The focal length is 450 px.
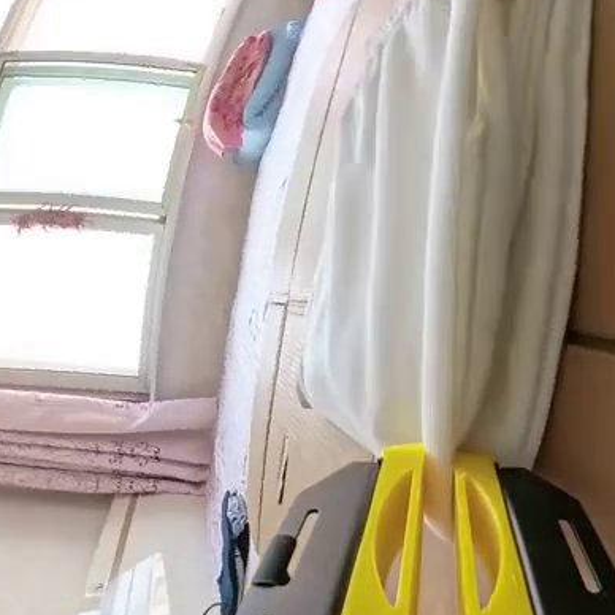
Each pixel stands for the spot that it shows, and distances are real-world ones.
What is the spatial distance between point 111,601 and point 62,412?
1647 millimetres

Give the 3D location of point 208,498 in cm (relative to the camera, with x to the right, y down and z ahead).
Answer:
(-77.7, 132.8, 305.7)

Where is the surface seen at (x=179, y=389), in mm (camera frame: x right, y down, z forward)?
(-1053, 609, 3603)

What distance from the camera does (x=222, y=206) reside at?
11.502 ft

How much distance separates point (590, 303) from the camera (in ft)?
0.675

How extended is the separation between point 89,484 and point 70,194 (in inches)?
91.16

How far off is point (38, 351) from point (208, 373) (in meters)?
1.512

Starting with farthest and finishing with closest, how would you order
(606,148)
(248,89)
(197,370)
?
1. (197,370)
2. (248,89)
3. (606,148)

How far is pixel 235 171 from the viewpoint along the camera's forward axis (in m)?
3.477

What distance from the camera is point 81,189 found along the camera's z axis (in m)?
3.658

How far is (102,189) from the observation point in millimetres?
3699

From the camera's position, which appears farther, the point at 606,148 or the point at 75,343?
the point at 75,343

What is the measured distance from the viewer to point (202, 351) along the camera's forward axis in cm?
359.4

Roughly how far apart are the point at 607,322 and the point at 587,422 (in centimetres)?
5.4

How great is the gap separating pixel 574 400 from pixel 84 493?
3.972 metres

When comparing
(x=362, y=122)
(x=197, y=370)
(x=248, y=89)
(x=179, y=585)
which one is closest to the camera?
(x=362, y=122)

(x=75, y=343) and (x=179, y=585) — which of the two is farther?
(x=75, y=343)

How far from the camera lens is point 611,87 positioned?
214 millimetres

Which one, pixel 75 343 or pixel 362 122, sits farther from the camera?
pixel 75 343

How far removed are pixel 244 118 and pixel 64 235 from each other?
6.088ft

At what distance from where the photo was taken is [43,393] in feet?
10.757

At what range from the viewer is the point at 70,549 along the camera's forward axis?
8.404ft

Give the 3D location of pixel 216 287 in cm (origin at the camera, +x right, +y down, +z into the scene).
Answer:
(-70.8, -17.3, 356.1)
